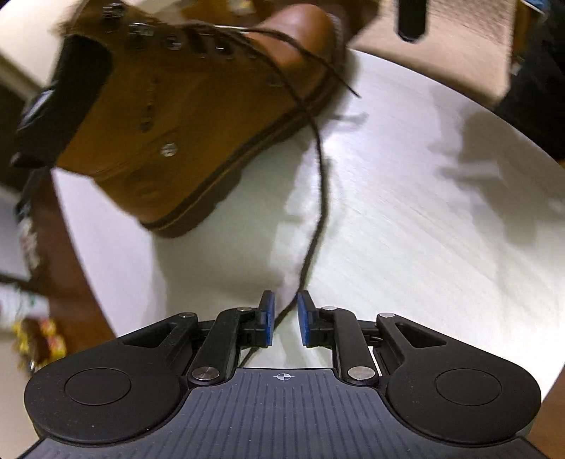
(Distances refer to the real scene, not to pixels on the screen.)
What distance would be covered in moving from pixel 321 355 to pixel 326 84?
22.9 cm

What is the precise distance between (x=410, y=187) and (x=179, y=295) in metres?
0.202

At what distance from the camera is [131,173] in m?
0.155

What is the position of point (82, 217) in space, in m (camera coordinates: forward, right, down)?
(0.286, -0.273, -0.020)

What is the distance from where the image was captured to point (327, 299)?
173 mm

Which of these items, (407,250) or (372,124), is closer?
(407,250)

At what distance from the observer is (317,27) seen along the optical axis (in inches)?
7.79

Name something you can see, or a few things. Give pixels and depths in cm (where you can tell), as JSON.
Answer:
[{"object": "lace", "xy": [323, 198]}, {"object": "boot", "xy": [184, 117], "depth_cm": 15.3}]

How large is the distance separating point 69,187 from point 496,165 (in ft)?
1.812

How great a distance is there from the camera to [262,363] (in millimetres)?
172

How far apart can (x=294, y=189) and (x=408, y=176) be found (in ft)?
0.293

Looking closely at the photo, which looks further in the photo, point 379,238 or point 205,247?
point 205,247

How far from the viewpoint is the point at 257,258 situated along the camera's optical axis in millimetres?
196

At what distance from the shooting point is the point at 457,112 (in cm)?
17.8

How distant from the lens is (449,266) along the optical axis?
15.4 cm

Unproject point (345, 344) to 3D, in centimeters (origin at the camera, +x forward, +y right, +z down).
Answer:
(7.1, 1.8, 3.3)

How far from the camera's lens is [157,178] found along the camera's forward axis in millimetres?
170
